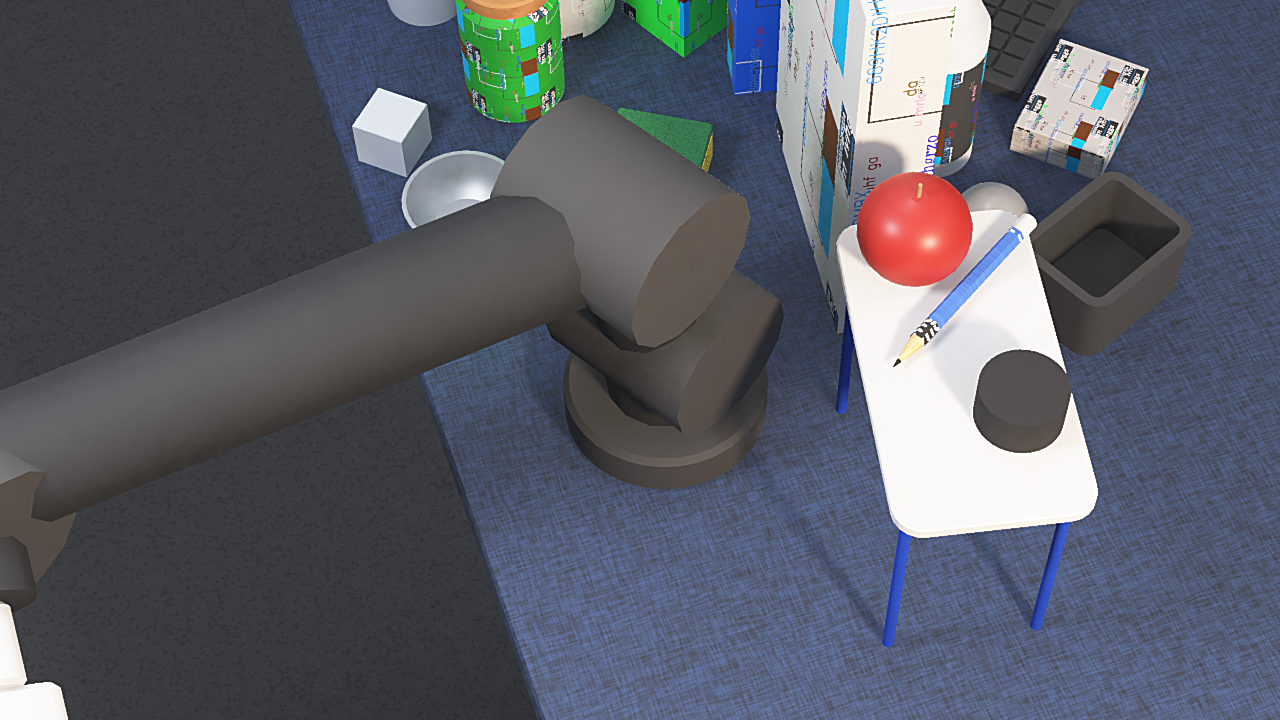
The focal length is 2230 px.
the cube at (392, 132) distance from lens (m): 1.6
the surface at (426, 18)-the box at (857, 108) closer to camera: box at (857, 108)
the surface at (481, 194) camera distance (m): 1.6
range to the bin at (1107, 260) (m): 1.5
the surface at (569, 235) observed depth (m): 1.2
